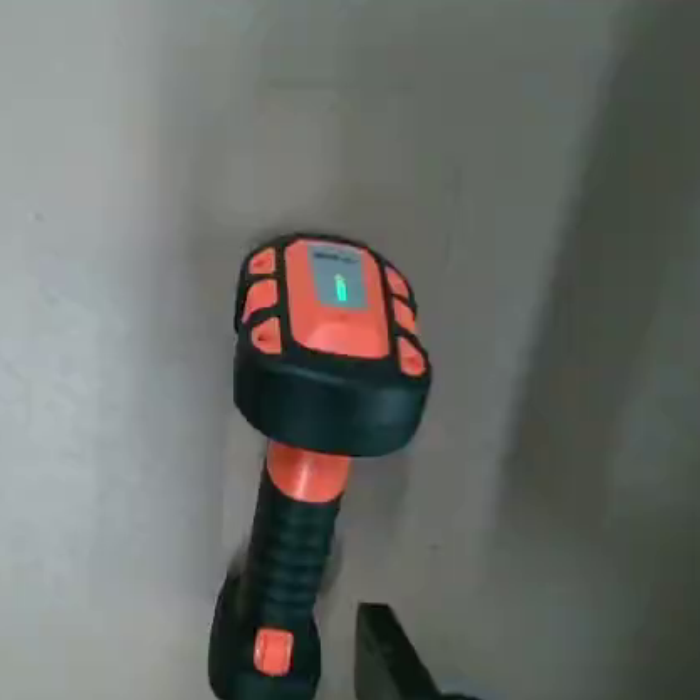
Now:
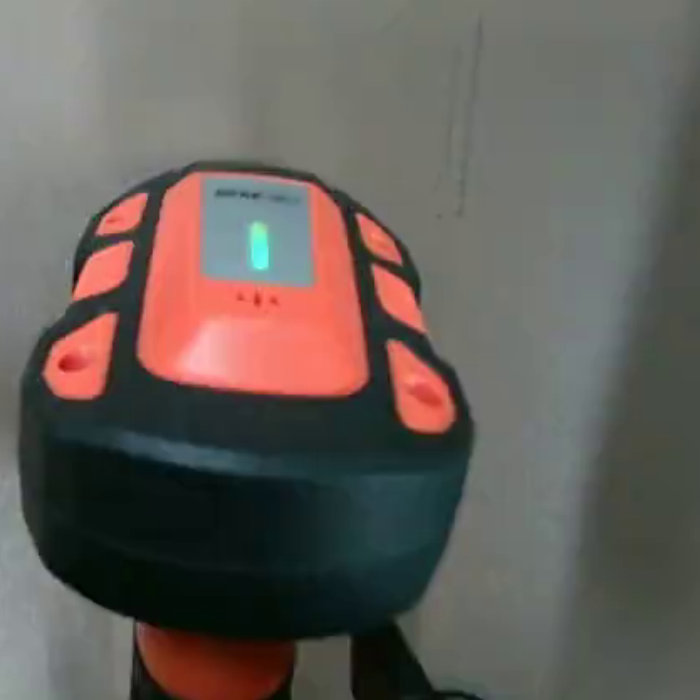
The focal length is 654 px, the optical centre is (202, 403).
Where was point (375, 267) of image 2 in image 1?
[394, 299]
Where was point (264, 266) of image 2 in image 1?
[344, 298]
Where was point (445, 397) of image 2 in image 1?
[421, 363]
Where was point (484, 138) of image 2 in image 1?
[457, 228]
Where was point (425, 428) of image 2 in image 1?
[411, 374]
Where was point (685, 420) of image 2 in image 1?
[563, 390]
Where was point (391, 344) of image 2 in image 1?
[400, 339]
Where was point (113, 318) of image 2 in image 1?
[277, 319]
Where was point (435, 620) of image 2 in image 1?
[414, 501]
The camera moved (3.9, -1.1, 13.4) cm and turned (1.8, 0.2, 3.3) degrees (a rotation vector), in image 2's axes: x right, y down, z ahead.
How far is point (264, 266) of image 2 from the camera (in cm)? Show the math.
In image 1: (344, 298)
Lens distortion: small
Corrected for the turn = (344, 298) rotated by (-1.8, -0.2, -3.3) degrees = (335, 311)
Disparity in x = 335 − 264 = 71 px
Pixels from centre = 335 − 202 = 133 px
Depth = (focal length × move right − pixels from centre × move ahead) ÷ disparity = (654 × 3.9 − 133 × 13.4) ÷ 71 = (2550.6 − 1782.2) ÷ 71 = 768.4 ÷ 71 = 10.8 cm
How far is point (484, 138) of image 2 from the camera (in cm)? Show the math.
In image 1: (457, 228)
Lens distortion: small
Corrected for the turn = (457, 228) rotated by (-1.8, -0.2, -3.3) degrees = (442, 236)
Disparity in y = 236 − 138 = 98 px
Pixels from centre = 236 − 403 = -167 px
Depth = (focal length × move down − pixels from centre × move ahead) ÷ disparity = (654 × (-1.1) − (-167) × 13.4) ÷ 98 = (-719.4 − (-2237.8)) ÷ 98 = 1518.4 ÷ 98 = 15.5 cm
